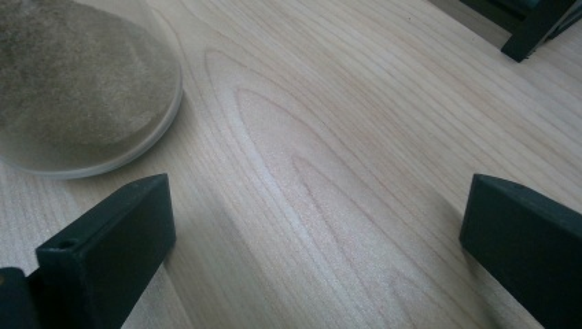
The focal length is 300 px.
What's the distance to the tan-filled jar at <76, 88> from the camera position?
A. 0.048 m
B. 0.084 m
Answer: B
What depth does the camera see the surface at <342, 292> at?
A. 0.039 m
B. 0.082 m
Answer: B
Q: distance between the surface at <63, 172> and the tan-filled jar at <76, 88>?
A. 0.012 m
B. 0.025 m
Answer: B
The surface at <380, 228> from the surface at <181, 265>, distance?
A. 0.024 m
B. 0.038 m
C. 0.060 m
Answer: C
